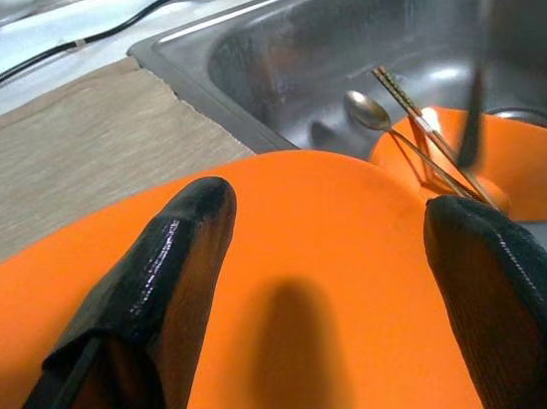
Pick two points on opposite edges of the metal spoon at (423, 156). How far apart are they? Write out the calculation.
True size ≈ 17.7 cm
Opposite edges: (346, 94), (472, 196)
Size in the image = sqrt((472 - 346)^2 + (196 - 94)^2) = 162 px
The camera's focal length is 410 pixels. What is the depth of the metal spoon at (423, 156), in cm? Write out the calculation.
Distance = focal length * true size / size in the image = 410 * 17.7 / 162 = 44.8 cm
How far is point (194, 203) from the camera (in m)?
0.087
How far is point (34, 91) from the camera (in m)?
0.345
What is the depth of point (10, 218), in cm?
22.2
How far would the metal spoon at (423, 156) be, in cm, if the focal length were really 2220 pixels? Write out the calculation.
Distance = focal length * true size / size in the image = 2220 * 17.7 / 162 = 242.6 cm
